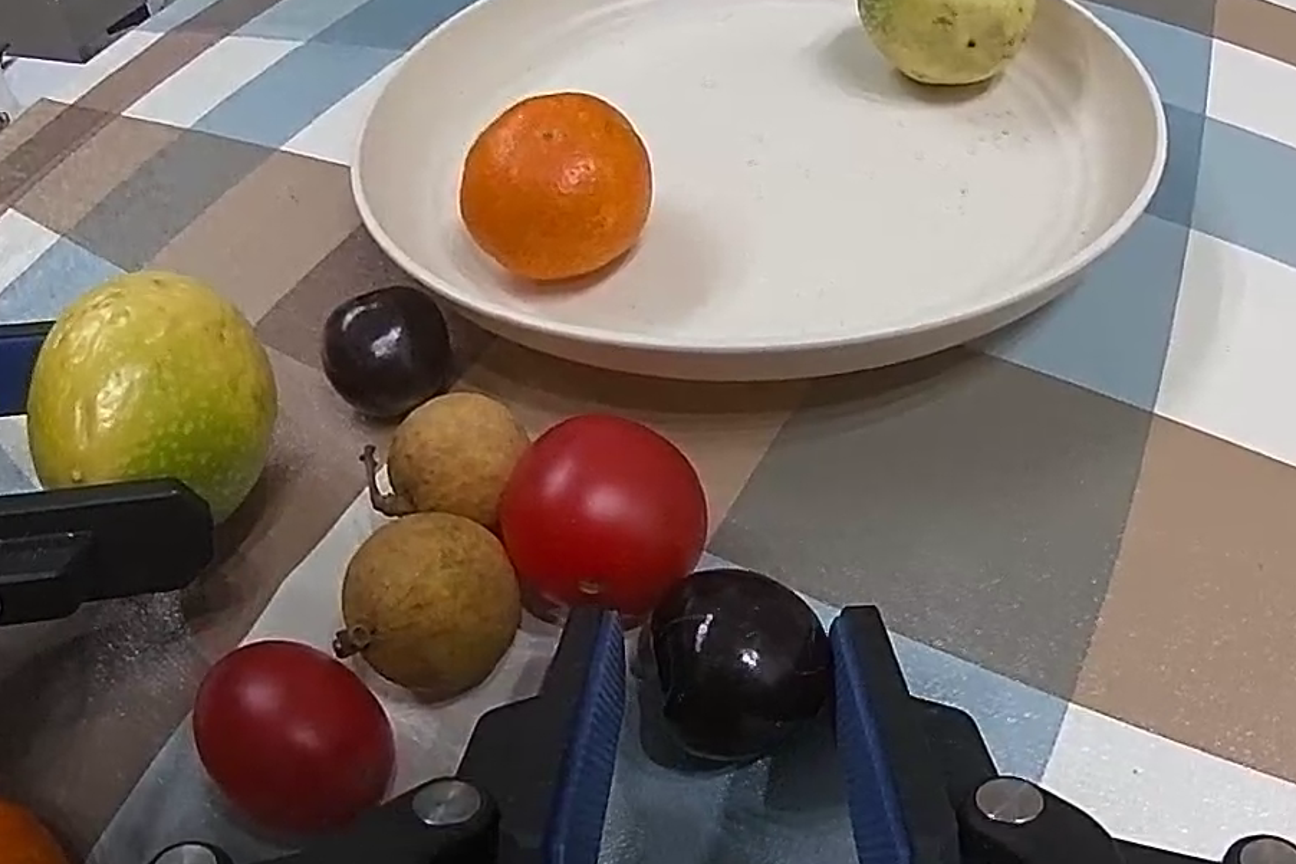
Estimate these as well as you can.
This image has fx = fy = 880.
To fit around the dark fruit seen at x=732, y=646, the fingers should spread 25mm.
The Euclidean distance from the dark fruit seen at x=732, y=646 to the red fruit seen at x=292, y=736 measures 61mm.
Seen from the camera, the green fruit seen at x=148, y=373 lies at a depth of 117mm.
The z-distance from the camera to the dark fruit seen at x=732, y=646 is 113mm.
